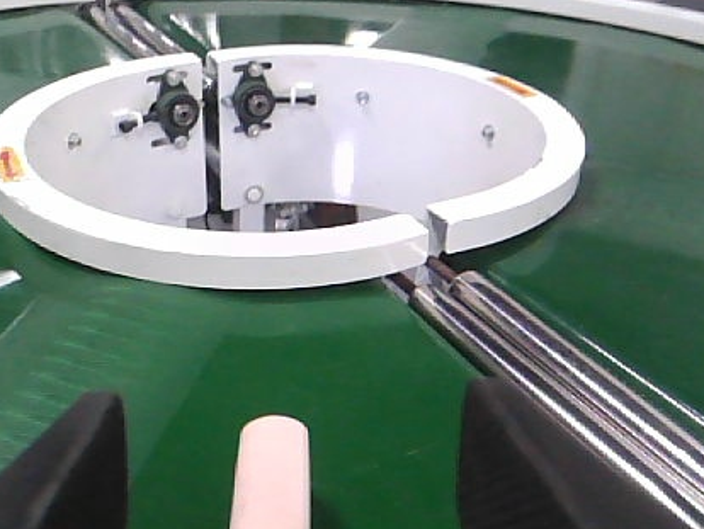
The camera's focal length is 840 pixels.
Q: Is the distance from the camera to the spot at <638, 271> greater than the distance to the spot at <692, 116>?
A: no
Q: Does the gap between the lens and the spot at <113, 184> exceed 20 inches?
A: yes
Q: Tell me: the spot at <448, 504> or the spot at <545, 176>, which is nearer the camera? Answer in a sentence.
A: Of the two, the spot at <448, 504> and the spot at <545, 176>, the one nearest the camera is the spot at <448, 504>.
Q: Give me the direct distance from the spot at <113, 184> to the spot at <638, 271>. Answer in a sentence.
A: The actual distance between the spot at <113, 184> and the spot at <638, 271> is close to 25.1 inches.
